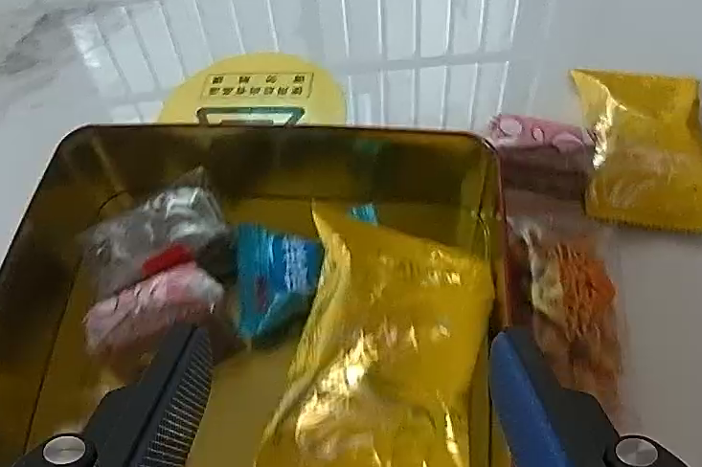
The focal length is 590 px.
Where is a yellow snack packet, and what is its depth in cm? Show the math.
Pixel: (394, 357)
Opposite edges: (298, 341), (472, 384)
Size in the image = √((472 - 298)² + (384 - 341)²) = 179 px
Physical size ≈ 5.9 cm
Distance from the camera = focal length · physical size / size in the image = 590 · 5.9 / 179 = 19.4 cm
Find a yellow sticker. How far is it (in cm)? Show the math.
Pixel: (255, 94)
Opposite edges: (173, 88), (343, 89)
Size in the image = √((343 - 173)² + (89 - 88)²) = 170 px
Physical size ≈ 9.3 cm
Distance from the camera = focal length · physical size / size in the image = 590 · 9.3 / 170 = 32.3 cm
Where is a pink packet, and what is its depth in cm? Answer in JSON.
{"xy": [537, 151], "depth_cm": 22.8}
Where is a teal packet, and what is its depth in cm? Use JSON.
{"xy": [274, 276], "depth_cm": 21.1}
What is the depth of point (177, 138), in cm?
22.7
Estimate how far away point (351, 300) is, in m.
0.19
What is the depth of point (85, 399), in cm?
20.4
